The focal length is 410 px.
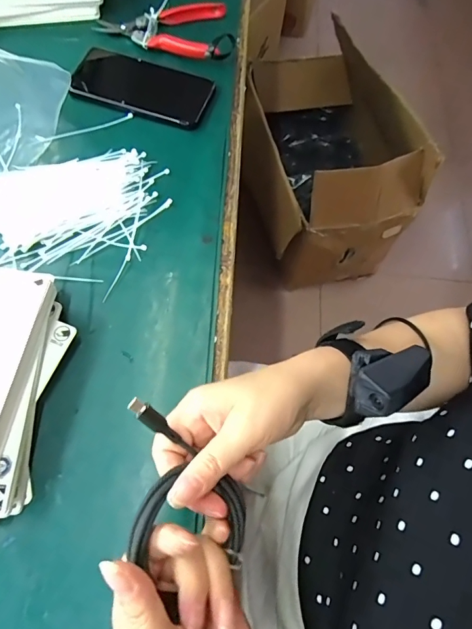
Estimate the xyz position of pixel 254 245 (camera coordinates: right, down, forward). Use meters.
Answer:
(0.053, -0.195, 1.167)

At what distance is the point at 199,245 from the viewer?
0.41 metres

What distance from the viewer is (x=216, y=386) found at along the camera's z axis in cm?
27.5

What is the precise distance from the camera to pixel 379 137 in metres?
1.13

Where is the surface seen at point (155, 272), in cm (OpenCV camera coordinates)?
(-7.6, -3.9, 38.8)

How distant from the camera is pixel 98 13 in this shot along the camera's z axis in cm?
52.0

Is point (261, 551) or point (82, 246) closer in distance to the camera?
point (82, 246)

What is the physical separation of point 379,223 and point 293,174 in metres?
0.35

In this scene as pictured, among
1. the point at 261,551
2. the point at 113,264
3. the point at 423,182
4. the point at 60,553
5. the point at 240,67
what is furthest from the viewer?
the point at 423,182

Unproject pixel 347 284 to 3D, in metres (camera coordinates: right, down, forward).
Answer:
(0.332, -0.091, 1.235)

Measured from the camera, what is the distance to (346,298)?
122.7cm

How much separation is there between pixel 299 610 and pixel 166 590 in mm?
204

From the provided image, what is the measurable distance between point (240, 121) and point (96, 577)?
0.46m

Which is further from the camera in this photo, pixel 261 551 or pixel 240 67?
pixel 240 67

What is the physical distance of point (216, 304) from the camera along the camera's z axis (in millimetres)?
385

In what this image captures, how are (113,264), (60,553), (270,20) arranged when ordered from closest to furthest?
(60,553) → (113,264) → (270,20)

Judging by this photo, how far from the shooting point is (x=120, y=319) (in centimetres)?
37.3

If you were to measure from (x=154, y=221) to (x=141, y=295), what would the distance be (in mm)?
84

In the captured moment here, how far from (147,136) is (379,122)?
873 millimetres

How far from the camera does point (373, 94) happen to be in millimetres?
1068

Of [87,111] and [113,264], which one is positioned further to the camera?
[87,111]

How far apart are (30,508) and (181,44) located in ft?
1.66

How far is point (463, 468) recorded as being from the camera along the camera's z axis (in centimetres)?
25.5
